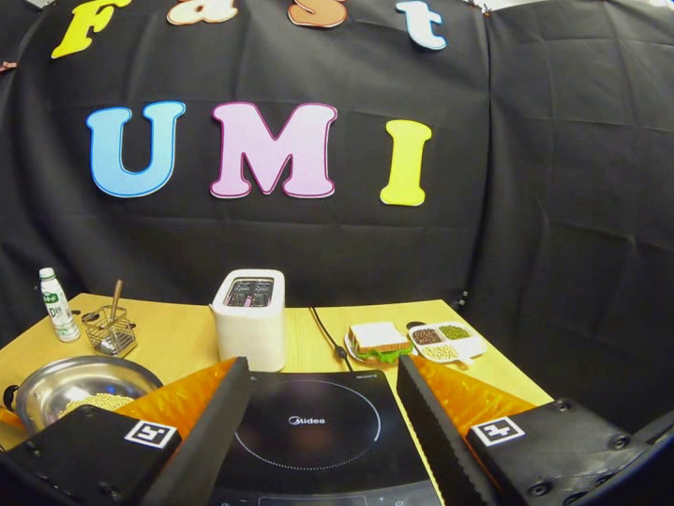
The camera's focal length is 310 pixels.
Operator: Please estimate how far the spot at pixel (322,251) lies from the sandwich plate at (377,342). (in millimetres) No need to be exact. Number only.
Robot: 442
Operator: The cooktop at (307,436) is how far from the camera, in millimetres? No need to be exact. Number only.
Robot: 333
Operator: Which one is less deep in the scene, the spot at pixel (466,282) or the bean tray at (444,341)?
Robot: bean tray at (444,341)
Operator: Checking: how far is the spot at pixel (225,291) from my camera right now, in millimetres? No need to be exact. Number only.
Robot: 574
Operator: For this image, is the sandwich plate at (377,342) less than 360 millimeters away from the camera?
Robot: no
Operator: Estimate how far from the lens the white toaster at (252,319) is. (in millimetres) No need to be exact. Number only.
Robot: 497
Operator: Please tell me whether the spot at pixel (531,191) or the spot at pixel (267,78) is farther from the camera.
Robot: spot at pixel (531,191)
